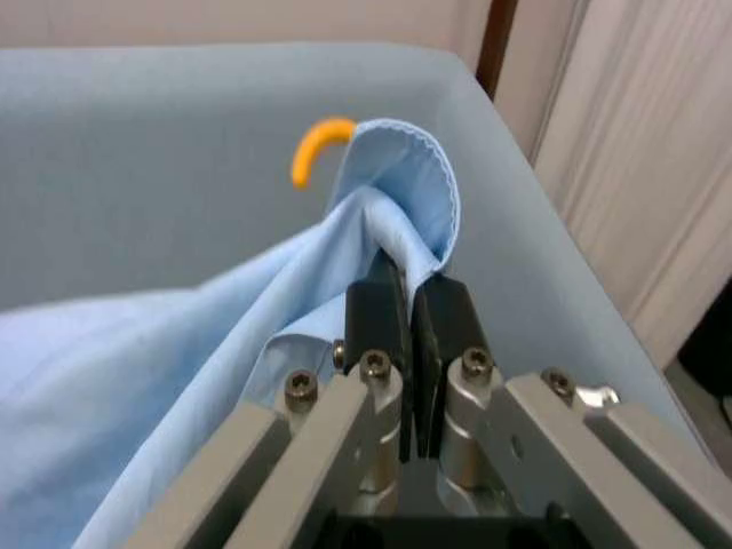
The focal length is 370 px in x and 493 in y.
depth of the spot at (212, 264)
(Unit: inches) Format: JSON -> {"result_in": 23.5}
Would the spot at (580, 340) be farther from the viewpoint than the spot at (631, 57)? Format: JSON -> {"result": false}
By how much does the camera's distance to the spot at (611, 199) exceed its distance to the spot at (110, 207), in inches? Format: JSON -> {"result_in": 18.3}
